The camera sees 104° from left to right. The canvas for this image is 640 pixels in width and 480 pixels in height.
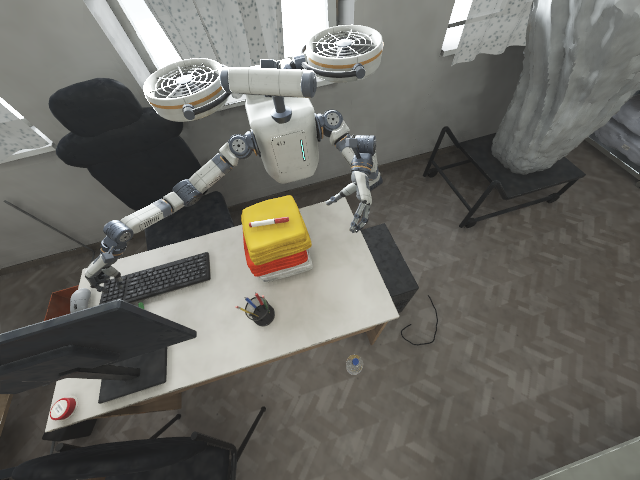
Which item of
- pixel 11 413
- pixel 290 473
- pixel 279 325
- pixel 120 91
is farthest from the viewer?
pixel 11 413

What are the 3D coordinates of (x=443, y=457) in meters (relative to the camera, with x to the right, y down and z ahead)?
(0.618, 1.088, 1.260)

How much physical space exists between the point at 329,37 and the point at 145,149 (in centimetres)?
97.2

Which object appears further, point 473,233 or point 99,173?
point 473,233

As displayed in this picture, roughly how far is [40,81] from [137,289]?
1.08 meters

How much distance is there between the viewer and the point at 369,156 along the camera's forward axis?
0.74 metres

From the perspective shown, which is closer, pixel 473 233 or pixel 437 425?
pixel 437 425

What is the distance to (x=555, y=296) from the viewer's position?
1613mm

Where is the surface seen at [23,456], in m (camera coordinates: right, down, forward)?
(-1.648, 1.203, 1.399)

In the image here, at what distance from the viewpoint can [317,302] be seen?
0.95 m

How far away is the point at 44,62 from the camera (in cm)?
110.6

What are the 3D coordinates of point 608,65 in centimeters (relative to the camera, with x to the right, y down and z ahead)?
(124.4, -75.3, 108.6)

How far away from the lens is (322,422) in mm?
1372

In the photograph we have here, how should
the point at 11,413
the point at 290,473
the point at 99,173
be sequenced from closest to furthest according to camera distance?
the point at 99,173, the point at 290,473, the point at 11,413

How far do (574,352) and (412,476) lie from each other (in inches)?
45.36

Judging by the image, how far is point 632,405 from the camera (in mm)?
1306

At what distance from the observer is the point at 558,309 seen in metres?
1.57

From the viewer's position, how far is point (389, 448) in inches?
50.94

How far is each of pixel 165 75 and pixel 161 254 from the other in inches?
27.99

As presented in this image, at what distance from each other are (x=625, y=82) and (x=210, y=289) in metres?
2.07

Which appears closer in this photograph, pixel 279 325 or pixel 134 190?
pixel 279 325

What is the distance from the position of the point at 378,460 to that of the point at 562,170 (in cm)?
218.9

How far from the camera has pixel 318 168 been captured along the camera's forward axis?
2067mm
